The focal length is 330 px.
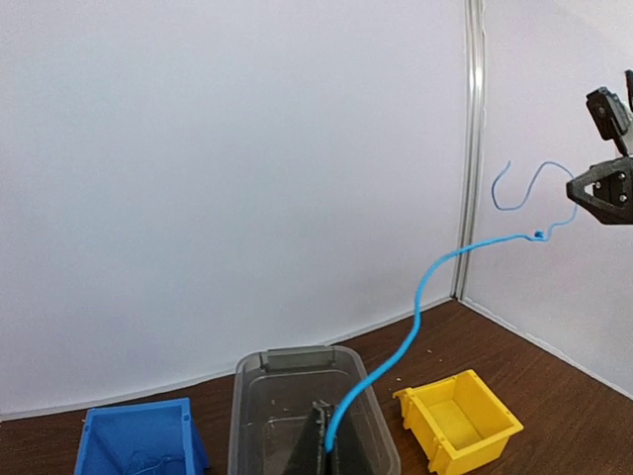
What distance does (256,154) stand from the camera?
53.2cm

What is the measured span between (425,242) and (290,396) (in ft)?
1.616

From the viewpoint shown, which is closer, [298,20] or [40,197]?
[40,197]

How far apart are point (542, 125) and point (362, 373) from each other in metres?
0.631

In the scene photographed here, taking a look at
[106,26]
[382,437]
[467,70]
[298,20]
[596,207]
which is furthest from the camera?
[467,70]

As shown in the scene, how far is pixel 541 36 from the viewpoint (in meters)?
0.521

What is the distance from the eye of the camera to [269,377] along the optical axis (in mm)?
460

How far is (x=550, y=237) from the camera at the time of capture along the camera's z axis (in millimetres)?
624

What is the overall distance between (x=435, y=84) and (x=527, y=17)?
0.289 m

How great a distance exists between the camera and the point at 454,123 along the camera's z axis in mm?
722

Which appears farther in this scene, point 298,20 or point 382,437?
point 298,20

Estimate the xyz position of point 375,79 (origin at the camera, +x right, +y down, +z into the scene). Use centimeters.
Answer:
(9.8, -32.8, 59.1)

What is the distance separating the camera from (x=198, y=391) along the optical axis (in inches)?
21.33

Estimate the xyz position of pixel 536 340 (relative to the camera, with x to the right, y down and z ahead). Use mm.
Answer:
(511, 225, 674)

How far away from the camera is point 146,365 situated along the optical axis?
537 mm

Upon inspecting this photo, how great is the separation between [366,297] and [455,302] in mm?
276

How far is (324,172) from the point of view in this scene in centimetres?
60.2

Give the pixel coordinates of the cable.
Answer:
[415,307]
